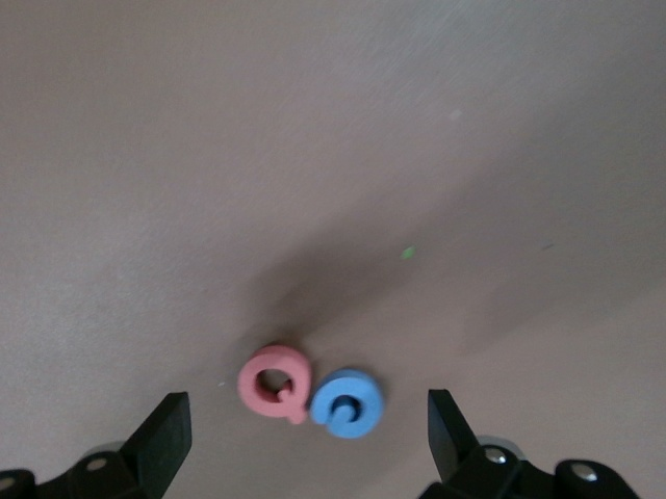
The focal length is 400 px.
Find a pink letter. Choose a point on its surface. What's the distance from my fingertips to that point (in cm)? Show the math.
Where the fingertips would meet: pixel (308, 397), depth ≈ 16.4 cm
Pink letter: pixel (287, 404), depth ≈ 18.5 cm
Ahead = object depth - fingertip depth = 18.5 - 16.4 = 2.1 cm
Right of the fingertips ≈ -1.1 cm
Down from the fingertips ≈ 1.1 cm
Straight-line distance = √(ahead² + right² + down²) = √(2.1² + (-1.1)² + 1.1²) = 2.6 cm
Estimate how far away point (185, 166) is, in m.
0.17
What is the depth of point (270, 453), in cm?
20.1
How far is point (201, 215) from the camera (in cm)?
17.6
